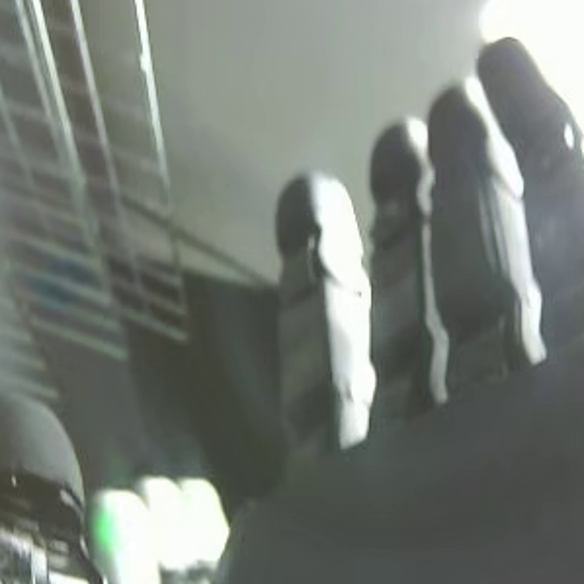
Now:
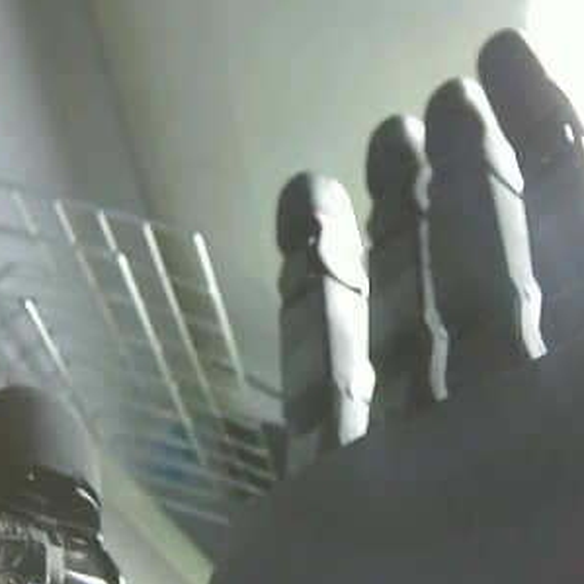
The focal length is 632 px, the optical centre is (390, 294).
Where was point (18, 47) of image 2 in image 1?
out of view
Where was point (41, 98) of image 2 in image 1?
out of view
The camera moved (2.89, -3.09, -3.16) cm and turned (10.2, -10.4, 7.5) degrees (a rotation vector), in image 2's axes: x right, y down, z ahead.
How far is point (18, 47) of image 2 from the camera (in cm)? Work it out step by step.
Match in image 1: out of view, so can't triangulate
Depth ≈ 33.4 cm
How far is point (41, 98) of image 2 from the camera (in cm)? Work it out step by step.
Match in image 1: out of view, so can't triangulate
Depth ≈ 35.4 cm
